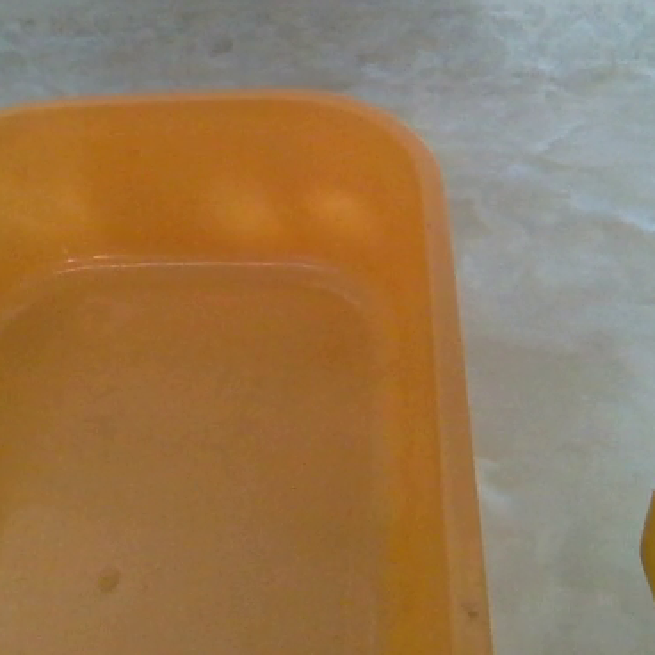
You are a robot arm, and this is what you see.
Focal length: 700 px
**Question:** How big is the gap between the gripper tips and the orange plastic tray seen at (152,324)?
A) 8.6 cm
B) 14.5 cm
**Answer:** B

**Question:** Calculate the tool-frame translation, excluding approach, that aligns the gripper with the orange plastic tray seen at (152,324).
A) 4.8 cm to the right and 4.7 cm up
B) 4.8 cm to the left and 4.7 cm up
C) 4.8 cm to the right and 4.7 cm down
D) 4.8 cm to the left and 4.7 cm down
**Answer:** D

